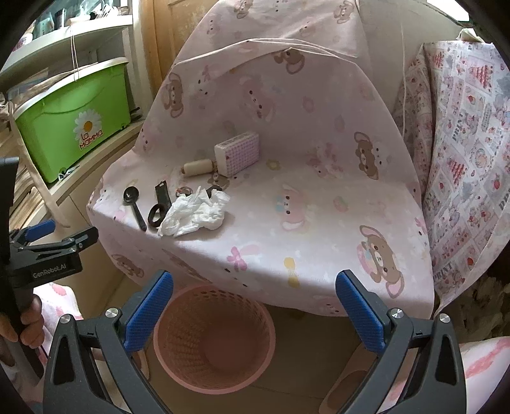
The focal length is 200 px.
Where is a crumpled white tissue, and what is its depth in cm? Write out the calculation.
Location: (194, 212)
Edge pixels: (165, 216), (227, 204)
Size in pixels = sqrt((227 - 165)^2 + (216 - 204)^2) = 63 px
True size: about 7.6 cm
Distance from the camera = focal length * true size / size in pixels = 200 * 7.6 / 63 = 24.1 cm
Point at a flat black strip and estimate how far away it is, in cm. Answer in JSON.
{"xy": [163, 193], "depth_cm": 28.2}
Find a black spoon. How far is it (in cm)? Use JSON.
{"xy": [132, 201], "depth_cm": 27.3}
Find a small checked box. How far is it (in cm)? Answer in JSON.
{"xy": [237, 153], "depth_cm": 28.8}
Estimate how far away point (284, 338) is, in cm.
46.9
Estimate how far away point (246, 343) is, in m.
0.469
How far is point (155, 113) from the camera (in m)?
0.335
